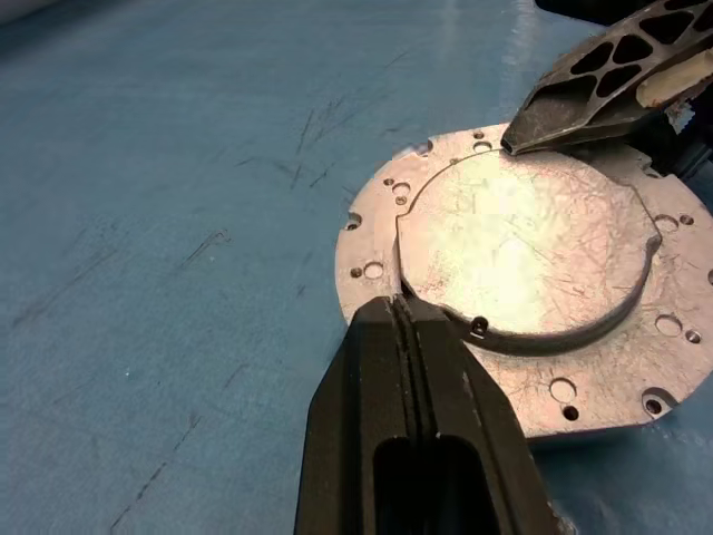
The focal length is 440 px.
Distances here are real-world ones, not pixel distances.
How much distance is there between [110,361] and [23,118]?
0.764ft

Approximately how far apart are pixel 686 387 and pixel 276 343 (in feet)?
0.362

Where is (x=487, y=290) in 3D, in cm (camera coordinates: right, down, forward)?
(3.2, 0.4, 10.5)

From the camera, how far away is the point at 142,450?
0.126 meters

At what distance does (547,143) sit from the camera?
12.7 cm

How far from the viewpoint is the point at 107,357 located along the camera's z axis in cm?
15.0

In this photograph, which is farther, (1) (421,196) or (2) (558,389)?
(1) (421,196)

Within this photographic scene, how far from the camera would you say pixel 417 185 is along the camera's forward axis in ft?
0.436

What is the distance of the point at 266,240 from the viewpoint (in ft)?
0.597

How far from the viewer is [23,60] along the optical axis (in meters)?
0.360

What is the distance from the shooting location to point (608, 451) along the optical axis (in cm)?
11.3

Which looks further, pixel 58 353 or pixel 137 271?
pixel 137 271

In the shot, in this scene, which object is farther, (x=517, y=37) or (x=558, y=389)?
(x=517, y=37)

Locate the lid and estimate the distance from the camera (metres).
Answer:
[524,240], 0.111 metres

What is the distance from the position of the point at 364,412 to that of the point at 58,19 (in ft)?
1.770

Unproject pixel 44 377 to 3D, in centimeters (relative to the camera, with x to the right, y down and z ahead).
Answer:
(-10.5, 3.5, 14.7)

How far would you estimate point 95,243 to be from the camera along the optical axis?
19.1 cm

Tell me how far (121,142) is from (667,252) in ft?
0.870
